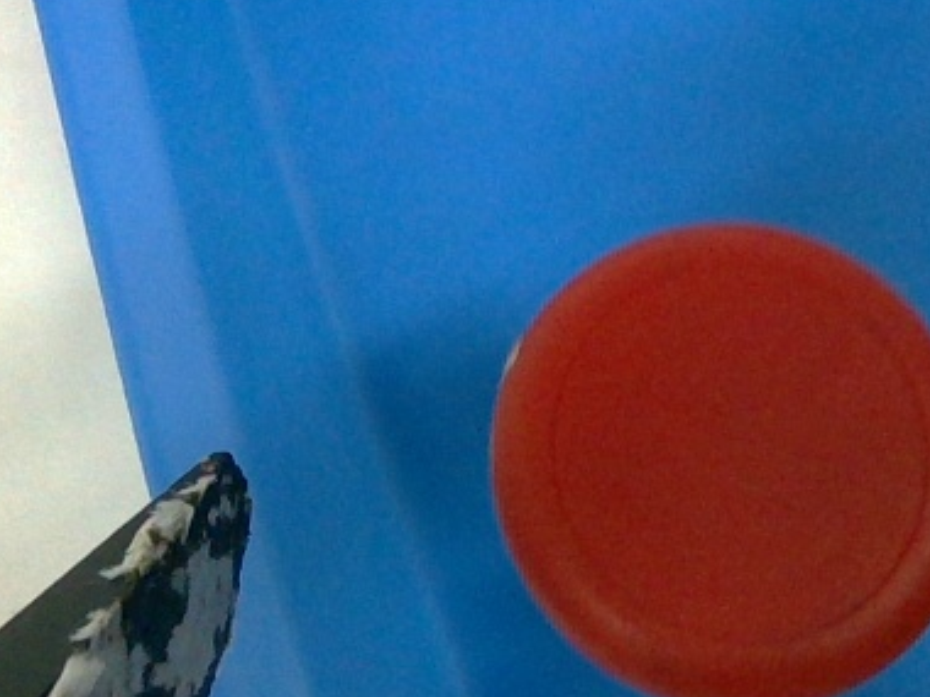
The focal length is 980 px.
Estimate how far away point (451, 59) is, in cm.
17.8
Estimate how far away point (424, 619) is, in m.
0.142
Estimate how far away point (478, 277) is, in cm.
16.3
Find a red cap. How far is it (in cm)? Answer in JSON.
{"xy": [732, 458], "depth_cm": 7.8}
